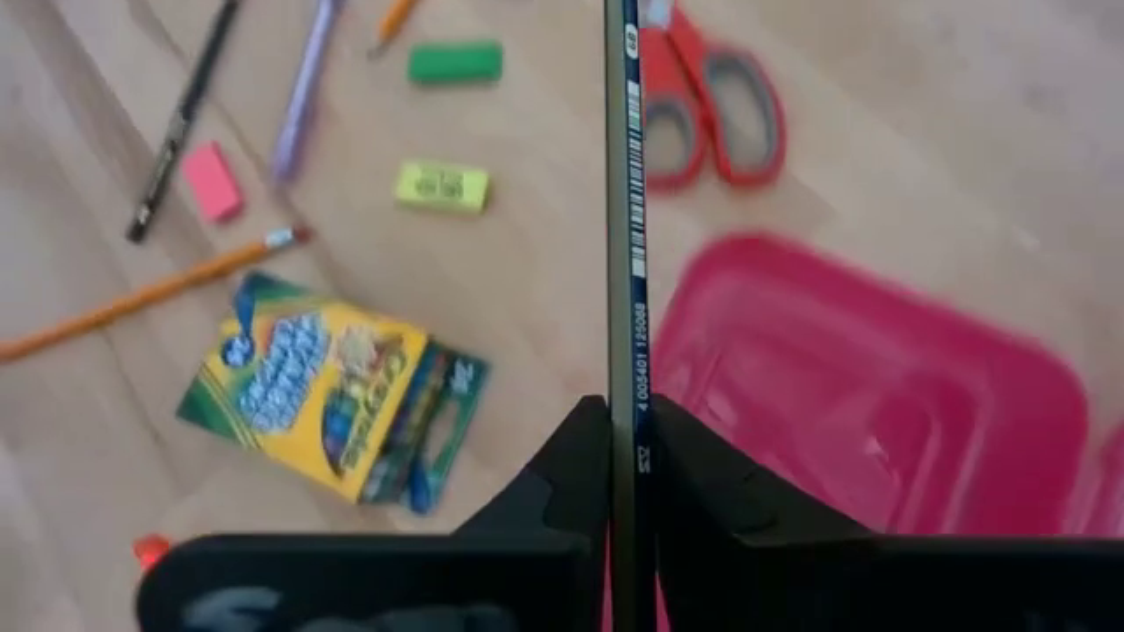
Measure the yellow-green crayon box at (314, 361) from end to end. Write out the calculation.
Real span ≈ 6.9 cm
Edges: (269, 454), (343, 303)
Span in pixels = √((343 - 269)² + (454 - 303)²) = 168 px
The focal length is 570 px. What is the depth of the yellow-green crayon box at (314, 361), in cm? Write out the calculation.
Distance = focal length × real span / span in pixels = 570 × 6.9 / 168 = 23.4 cm
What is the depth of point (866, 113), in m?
0.259
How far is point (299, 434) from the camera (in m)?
0.232
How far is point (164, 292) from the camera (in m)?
0.287
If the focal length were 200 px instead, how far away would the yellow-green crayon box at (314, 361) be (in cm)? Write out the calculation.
Distance = focal length × real span / span in pixels = 200 × 6.9 / 168 = 8.2 cm
